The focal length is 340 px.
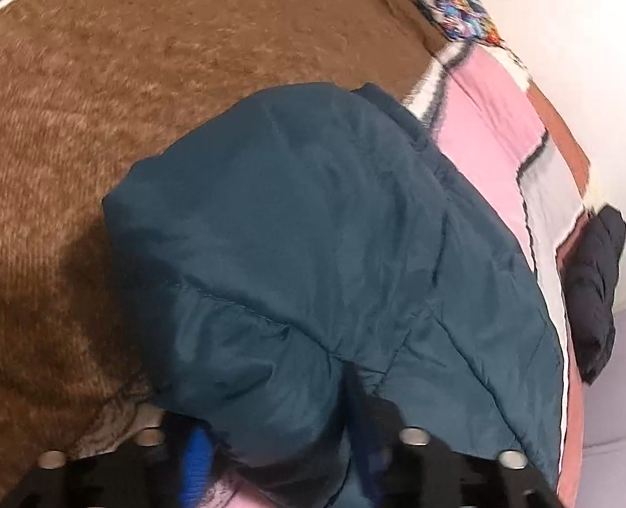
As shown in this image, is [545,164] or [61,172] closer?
[61,172]

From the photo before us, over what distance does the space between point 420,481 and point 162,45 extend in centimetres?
25.4

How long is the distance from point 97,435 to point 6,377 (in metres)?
0.041

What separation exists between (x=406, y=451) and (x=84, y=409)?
108 millimetres

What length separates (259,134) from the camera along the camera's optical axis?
11.9 centimetres

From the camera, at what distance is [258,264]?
101 mm

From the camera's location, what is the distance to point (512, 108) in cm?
79.9

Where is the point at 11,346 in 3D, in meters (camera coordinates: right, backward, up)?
(-0.107, -0.082, -0.030)

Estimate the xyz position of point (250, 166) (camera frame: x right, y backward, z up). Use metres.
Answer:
(-0.021, -0.112, 0.030)

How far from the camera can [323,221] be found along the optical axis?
0.127 meters

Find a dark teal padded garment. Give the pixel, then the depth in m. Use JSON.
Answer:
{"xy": [318, 261], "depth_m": 0.120}

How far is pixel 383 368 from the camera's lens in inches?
5.58

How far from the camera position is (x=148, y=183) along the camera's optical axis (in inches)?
3.73

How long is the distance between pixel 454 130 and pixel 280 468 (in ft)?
1.804

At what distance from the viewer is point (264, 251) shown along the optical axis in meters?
0.104

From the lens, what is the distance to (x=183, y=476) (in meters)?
0.060

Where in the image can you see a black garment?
(596, 283)

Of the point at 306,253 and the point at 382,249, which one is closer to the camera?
the point at 306,253
